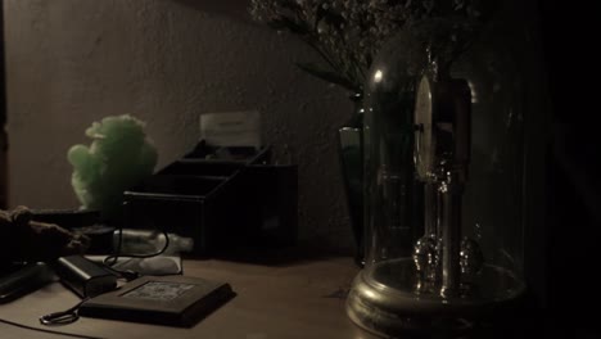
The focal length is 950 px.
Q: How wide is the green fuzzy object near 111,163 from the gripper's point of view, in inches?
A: 3.8 inches
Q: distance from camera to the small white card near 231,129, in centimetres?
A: 127.5 centimetres
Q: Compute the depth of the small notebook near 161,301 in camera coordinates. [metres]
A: 0.877 metres
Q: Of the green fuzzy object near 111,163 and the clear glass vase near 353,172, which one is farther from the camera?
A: the green fuzzy object
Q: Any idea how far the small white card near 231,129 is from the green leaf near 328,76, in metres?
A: 0.258 metres
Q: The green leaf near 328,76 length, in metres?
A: 0.074 metres
